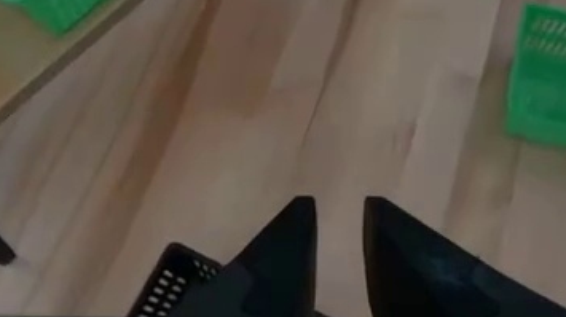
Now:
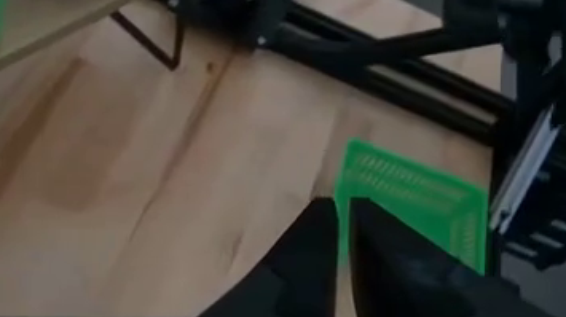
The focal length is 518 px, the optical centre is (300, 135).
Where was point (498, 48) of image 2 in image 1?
out of view
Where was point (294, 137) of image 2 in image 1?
[457, 15]
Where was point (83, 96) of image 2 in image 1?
[237, 6]
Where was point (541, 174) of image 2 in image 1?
out of view
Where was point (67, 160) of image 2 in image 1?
[234, 69]
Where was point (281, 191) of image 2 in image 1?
[450, 74]
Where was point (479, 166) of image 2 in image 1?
out of view
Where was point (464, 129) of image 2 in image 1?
out of view
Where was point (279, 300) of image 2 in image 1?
on the gripper
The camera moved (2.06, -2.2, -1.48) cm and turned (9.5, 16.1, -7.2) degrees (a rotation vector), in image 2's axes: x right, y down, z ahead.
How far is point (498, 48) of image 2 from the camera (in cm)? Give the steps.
In image 1: out of view, so can't triangulate
Depth by eye ≈ 73.6 cm
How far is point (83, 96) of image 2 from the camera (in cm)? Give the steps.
In image 1: (237, 6)
Lens distortion: small
Without the rotation = (237, 6) rotated by (-9.5, -16.1, 7.2) degrees = (97, 72)
Parallax in y = 72 − 96 = -24 px
Pixels from centre = 72 − 135 = -63 px
Depth = (focal length × move down − pixels from centre × move ahead) / parallax = (518 × (-2.2) − (-63) × (-1.48)) / (-24) = (-1139.6 − 93.24) / (-24) = -1232.84 / (-24) = 51.4 cm
